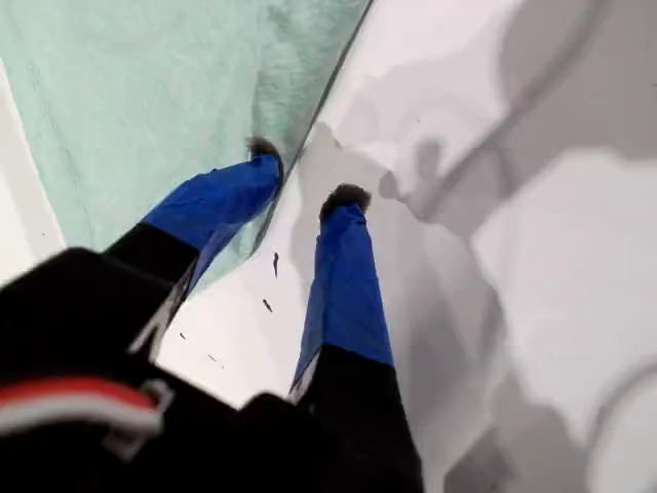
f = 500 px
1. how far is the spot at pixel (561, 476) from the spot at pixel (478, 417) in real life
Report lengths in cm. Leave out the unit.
3.1
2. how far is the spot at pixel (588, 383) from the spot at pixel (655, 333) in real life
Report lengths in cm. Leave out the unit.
2.6
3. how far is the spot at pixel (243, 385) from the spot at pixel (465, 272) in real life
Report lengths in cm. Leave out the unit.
12.4
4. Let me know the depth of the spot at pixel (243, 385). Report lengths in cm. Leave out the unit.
24.3
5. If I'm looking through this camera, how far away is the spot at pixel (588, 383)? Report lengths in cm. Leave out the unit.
16.2
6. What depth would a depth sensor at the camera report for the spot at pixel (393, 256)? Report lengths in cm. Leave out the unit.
19.3
